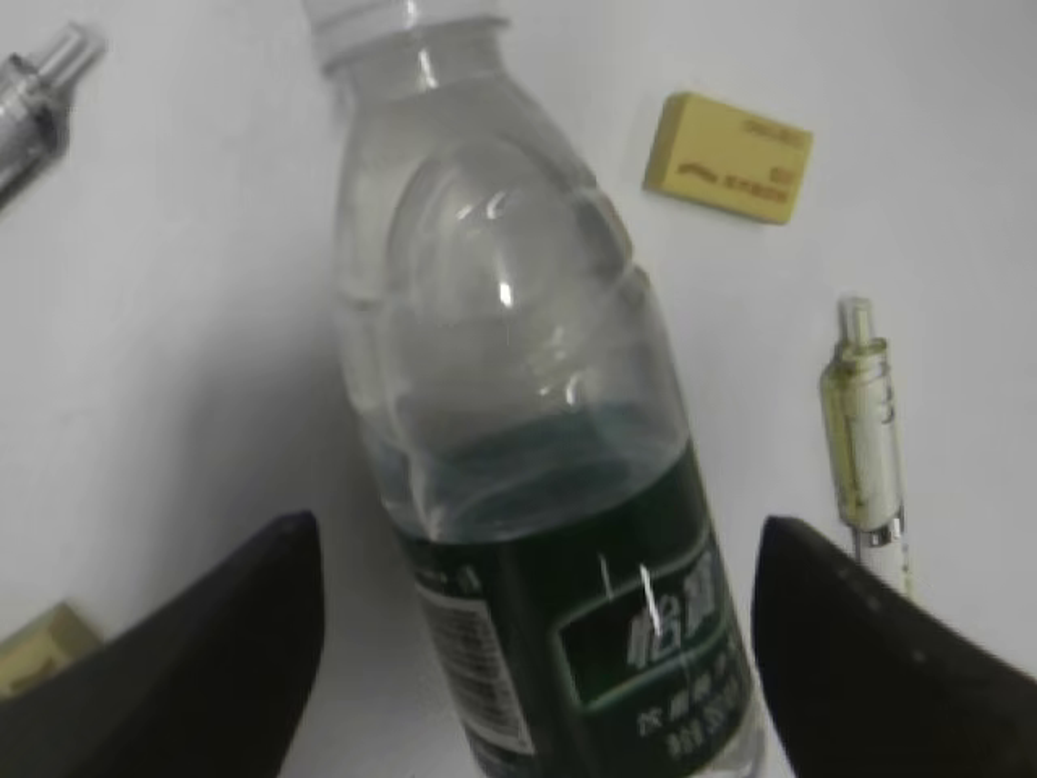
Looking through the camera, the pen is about 0.191 m away.
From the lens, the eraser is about 0.163 m away.
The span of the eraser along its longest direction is 0.032 m.
